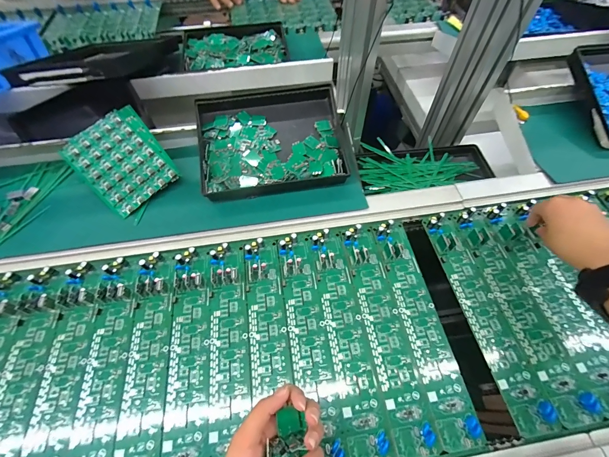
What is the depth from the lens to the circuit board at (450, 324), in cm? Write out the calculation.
Edge pixels: (384, 231), (483, 430)
True size across the line of sight ≈ 27.8 cm
Apparent size = sqrt((483 - 384)^2 + (430 - 231)^2) = 222 px
Focal length ≈ 290 px
Depth = focal length * true size / apparent size = 290 * 27.8 / 222 = 36.3 cm
